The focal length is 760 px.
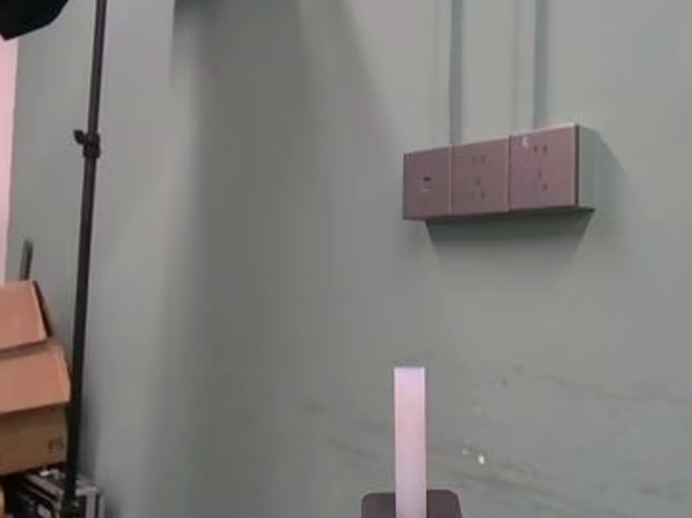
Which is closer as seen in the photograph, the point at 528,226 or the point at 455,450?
the point at 528,226

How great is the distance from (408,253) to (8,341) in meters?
1.18

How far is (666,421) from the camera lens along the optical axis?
0.71 meters

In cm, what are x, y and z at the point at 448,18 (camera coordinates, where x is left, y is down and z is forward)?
(-13.2, -31.0, 95.9)

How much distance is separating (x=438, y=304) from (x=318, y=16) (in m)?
0.53

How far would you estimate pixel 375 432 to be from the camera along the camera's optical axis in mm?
1040

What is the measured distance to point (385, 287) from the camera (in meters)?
1.04

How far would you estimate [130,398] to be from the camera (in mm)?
1680

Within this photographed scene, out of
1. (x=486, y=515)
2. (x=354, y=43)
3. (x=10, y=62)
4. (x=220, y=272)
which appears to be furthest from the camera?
(x=10, y=62)

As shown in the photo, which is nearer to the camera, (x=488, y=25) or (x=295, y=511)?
(x=488, y=25)

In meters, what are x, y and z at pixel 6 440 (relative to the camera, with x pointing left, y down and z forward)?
(0.785, 0.421, 1.760)

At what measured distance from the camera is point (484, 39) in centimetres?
91.3

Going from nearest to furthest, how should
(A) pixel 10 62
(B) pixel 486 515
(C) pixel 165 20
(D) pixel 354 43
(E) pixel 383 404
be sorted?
(B) pixel 486 515
(E) pixel 383 404
(D) pixel 354 43
(C) pixel 165 20
(A) pixel 10 62

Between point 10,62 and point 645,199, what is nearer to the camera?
point 645,199

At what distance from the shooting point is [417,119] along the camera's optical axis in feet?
3.28

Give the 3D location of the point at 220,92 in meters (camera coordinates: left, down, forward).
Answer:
(0.235, -0.313, 1.419)

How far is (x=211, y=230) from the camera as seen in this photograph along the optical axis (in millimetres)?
1429

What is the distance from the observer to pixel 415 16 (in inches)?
39.79

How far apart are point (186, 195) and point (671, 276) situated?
1.03m

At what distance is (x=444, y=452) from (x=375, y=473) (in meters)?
0.14

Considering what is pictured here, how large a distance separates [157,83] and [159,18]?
14.5 cm

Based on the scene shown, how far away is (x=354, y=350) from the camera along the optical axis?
108.0 cm

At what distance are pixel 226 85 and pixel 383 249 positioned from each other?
21.69 inches
